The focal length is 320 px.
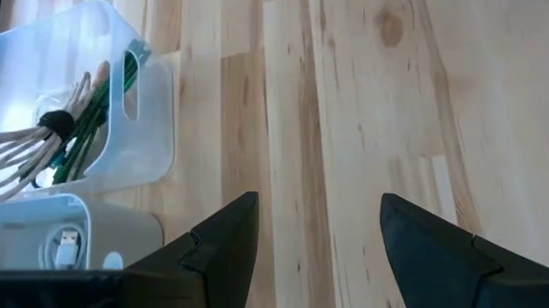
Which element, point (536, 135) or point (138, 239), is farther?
point (138, 239)

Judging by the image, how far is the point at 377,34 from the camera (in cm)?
26.1

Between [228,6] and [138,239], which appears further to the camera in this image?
[228,6]

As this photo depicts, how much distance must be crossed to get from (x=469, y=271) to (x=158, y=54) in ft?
1.080

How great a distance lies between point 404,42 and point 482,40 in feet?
0.184

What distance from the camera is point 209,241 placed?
7.2 centimetres

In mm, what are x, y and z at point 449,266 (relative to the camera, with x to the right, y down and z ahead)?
(37, 23, 64)

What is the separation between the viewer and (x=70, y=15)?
0.936 ft

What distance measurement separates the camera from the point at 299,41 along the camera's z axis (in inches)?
11.14

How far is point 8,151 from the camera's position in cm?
24.2

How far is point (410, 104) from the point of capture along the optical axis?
0.238m

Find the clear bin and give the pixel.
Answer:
[72,115]

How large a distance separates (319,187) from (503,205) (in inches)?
4.93

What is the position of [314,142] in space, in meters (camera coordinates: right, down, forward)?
(0.032, -0.009, 0.256)

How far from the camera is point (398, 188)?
0.745 feet

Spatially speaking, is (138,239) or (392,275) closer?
(392,275)

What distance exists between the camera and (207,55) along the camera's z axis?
31.2 centimetres

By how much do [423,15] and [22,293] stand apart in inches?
11.44
